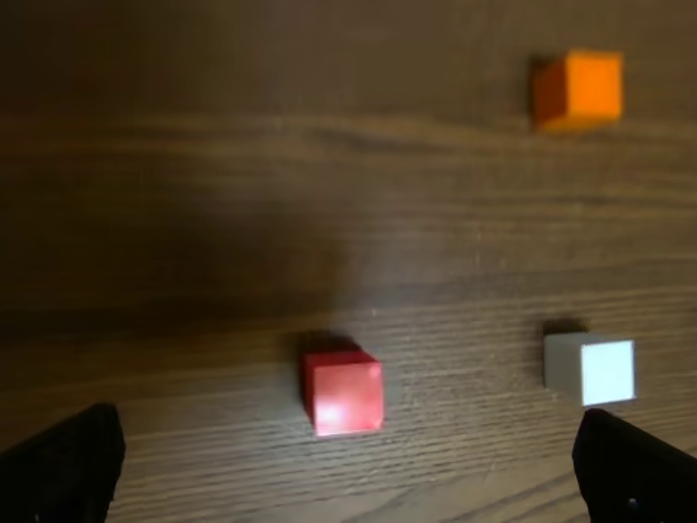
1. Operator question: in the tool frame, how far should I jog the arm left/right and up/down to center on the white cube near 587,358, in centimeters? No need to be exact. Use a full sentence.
To line the gripper up with the white cube near 587,358 in its own frame, it should move 10 cm right and 5 cm down.
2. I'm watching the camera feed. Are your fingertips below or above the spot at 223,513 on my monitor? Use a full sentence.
In the camera image, the fingertips are above the spot at 223,513.
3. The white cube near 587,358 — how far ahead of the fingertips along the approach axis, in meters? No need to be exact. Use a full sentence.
To be level with the white cube near 587,358, the gripper must still advance 0.09 m.
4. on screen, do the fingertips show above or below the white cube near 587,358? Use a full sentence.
In the picture, the fingertips are below the white cube near 587,358.
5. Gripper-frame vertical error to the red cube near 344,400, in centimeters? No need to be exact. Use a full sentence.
The gripper's vertical error to the red cube near 344,400, expressed in its own frame, is 5 cm down.
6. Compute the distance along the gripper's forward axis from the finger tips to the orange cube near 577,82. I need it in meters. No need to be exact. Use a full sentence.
Along where the gripper points, the separation between its tips and the orange cube near 577,82 is 0.15 m.
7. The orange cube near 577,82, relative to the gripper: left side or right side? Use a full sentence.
To line up with the orange cube near 577,82, the gripper must shift right.
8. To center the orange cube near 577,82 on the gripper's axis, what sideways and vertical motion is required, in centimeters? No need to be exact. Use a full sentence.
Aligning the claw with the orange cube near 577,82 in the tool frame takes 9 cm right and 5 cm up.
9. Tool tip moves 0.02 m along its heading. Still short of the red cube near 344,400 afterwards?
yes
